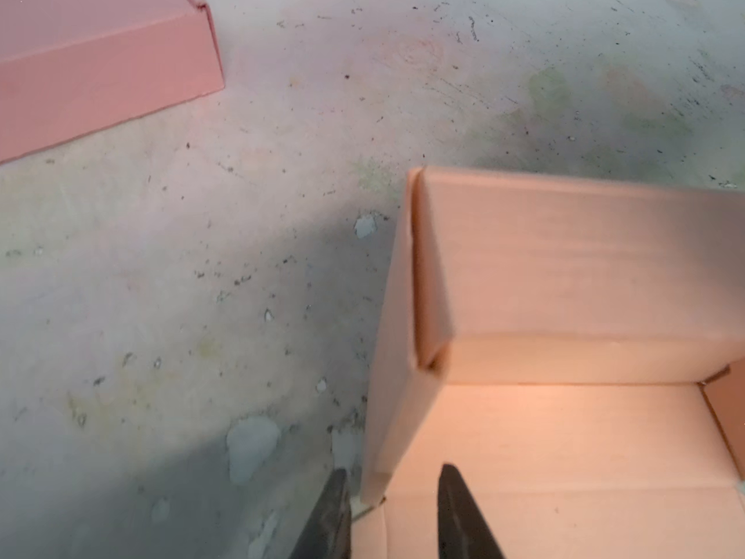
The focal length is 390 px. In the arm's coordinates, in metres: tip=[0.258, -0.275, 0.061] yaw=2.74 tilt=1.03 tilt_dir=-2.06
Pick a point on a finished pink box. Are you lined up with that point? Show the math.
Finished pink box: pixel (18, 40)
Spot straight below the gripper: (368, 495)
Gap right in the picture ≈ -0.156 m
Gap up in the picture ≈ 0.155 m
Picture right, in the arm's axes = (cos(yaw), sin(yaw)) = (cos(2.74), sin(2.74)) = (-0.920, 0.391)
Picture up, in the arm's axes = (-sin(yaw), cos(yaw)) = (-0.391, -0.920)
Move = gap right * picture right + gap up * picture up = -0.156 * (-0.920, 0.391) + 0.155 * (-0.391, -0.920) = (0.083, -0.204) m
Target = tip + move = (0.258, -0.275) + (0.083, -0.204) = (0.341, -0.479) m
Length of the move = sqrt(0.083^2 + (-0.204)^2) = 0.220 m
Lined up (within 0.02 m)? 0.220 >= 0.02, so no
